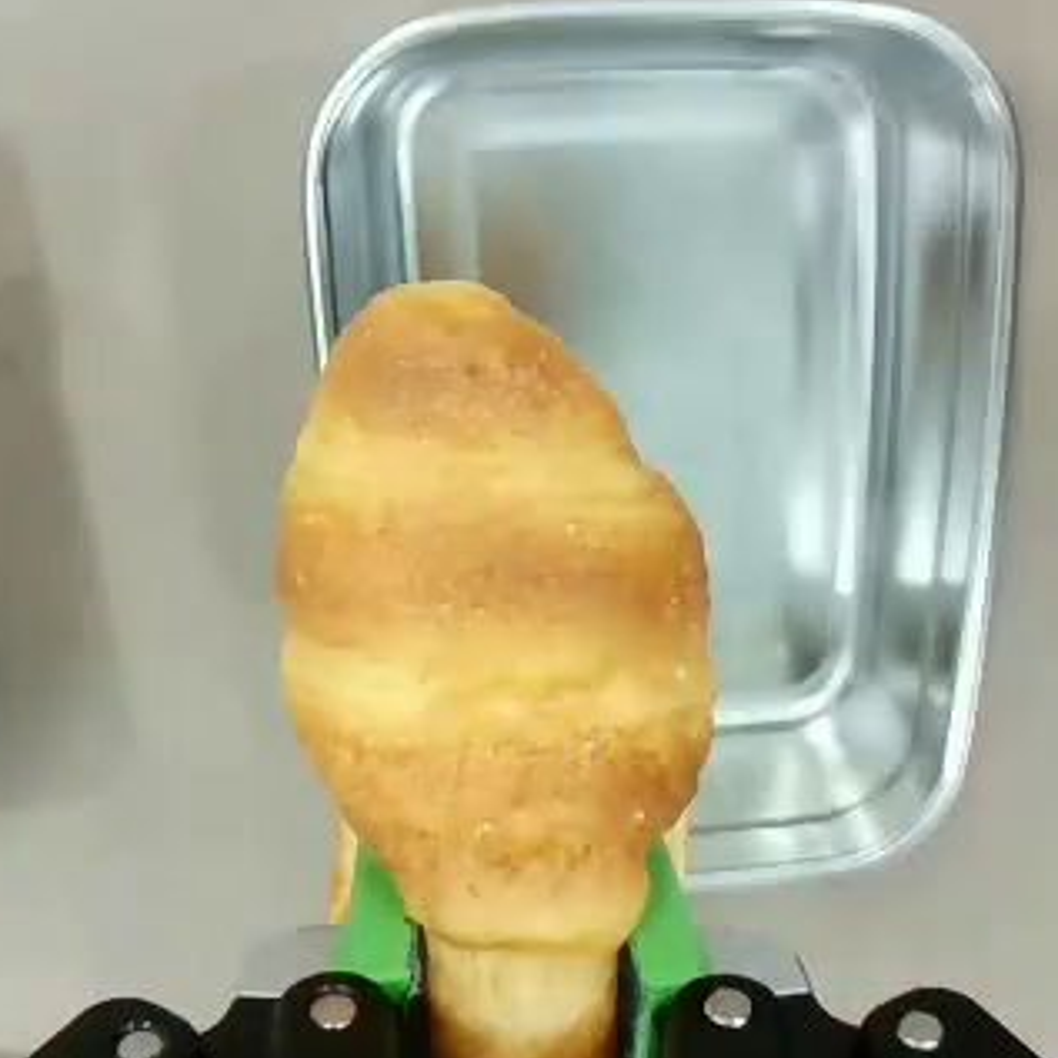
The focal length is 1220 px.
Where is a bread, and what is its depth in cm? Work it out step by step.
Pixel: (492, 579)
Edge pixels: (324, 776), (704, 751)
Apparent size = sqrt((704 - 324)**2 + (776 - 751)**2) = 381 px
True size ~ 3.7 cm
Depth = focal length * true size / apparent size = 1220 * 3.7 / 381 = 11.8 cm
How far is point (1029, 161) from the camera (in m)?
0.255
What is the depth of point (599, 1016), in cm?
11.4
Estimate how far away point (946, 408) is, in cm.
23.8
